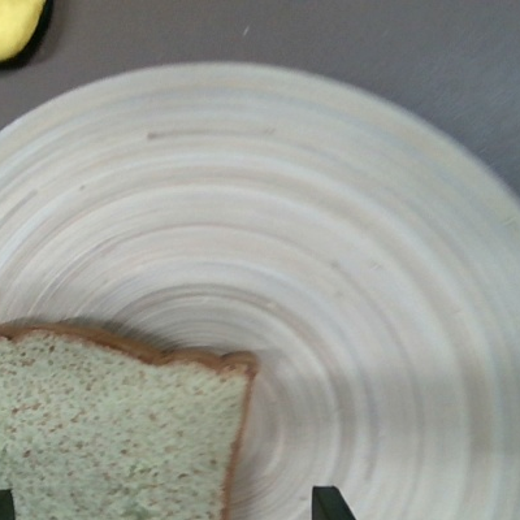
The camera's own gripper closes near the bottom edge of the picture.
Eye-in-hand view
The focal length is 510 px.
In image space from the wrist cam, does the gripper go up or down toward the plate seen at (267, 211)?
up

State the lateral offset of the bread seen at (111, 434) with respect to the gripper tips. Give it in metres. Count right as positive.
-0.026

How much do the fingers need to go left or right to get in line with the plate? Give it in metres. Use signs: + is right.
0.040

